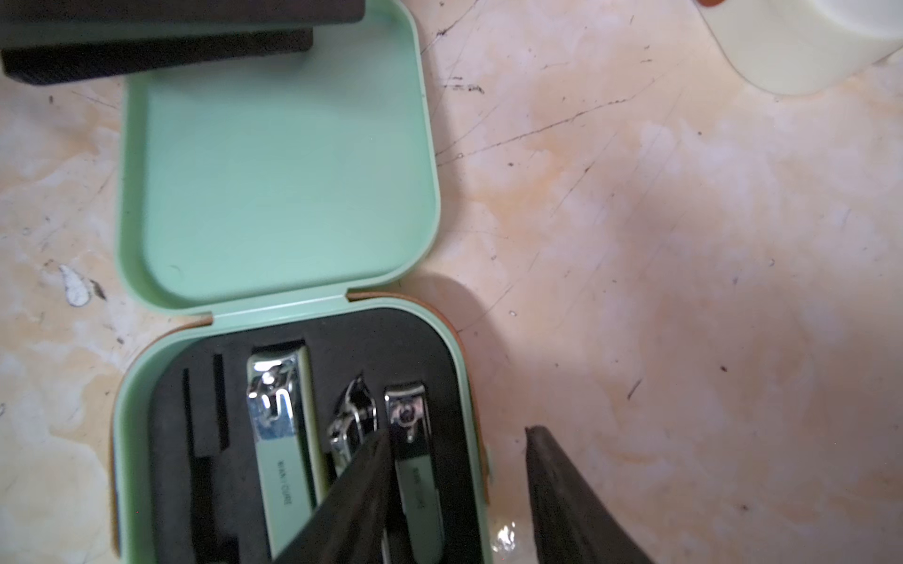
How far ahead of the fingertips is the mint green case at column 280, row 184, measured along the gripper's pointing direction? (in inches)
2.0 inches.

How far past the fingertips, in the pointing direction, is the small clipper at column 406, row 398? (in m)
Estimated 0.012 meters.

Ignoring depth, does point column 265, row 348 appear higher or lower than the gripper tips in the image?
In the image, point column 265, row 348 appears higher than the gripper tips.

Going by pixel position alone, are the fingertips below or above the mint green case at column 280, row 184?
In the picture, the fingertips are below the mint green case at column 280, row 184.

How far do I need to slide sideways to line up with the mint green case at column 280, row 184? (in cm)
6.2 centimeters to the left, more or less.

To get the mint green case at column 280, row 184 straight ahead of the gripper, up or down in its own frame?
It's up in the gripper's frame.

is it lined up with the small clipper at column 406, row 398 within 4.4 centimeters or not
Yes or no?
Yes.

